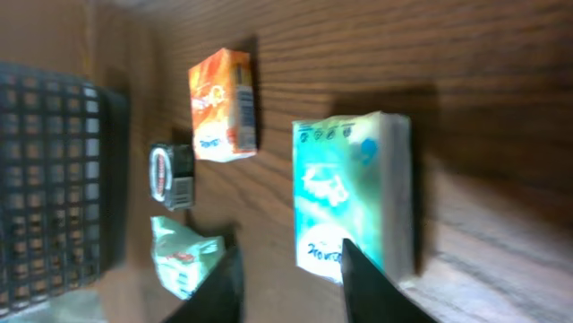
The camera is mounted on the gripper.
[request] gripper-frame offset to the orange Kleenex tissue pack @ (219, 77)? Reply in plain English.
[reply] The fingertips will meet the orange Kleenex tissue pack after a gripper-frame move of 1.7 inches left, 1.6 inches up and 5.1 inches forward.
